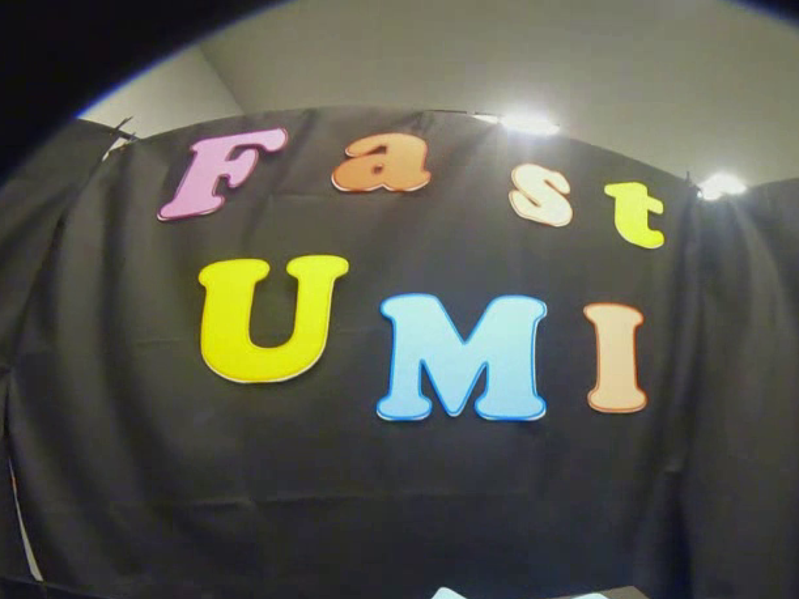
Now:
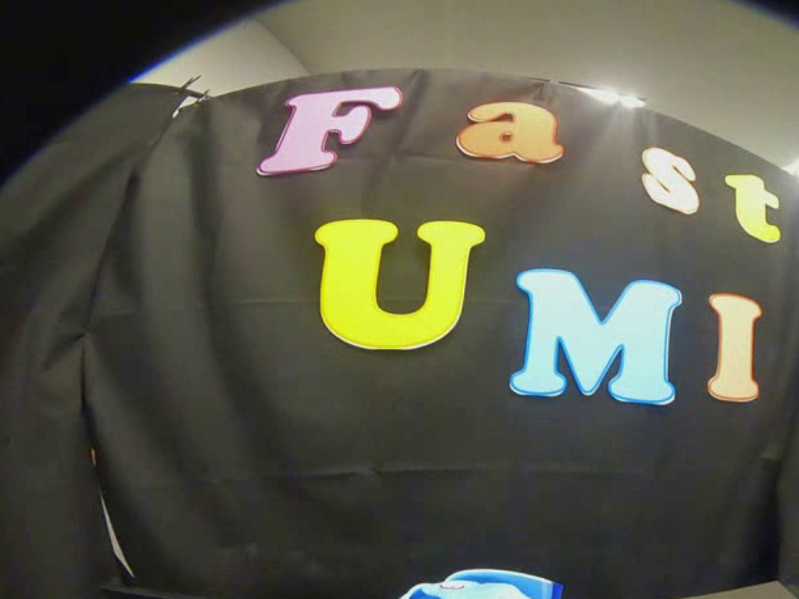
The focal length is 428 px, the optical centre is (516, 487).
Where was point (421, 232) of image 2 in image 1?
[290, 267]
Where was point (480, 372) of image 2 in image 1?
[348, 399]
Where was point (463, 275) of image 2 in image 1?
[327, 306]
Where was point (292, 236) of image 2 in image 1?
[180, 277]
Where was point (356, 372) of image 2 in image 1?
[234, 405]
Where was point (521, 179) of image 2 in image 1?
[389, 209]
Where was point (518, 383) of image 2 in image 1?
[384, 409]
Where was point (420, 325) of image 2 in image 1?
[288, 357]
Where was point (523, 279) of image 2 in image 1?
[387, 305]
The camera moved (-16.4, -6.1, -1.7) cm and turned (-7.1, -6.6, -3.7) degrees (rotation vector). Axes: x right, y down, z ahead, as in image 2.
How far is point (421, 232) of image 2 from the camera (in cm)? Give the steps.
In image 1: (290, 267)
Lens distortion: too large to triangulate
Depth ≈ 67.8 cm
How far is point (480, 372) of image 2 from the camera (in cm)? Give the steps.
In image 1: (348, 399)
Lens distortion: too large to triangulate
Depth ≈ 81.0 cm
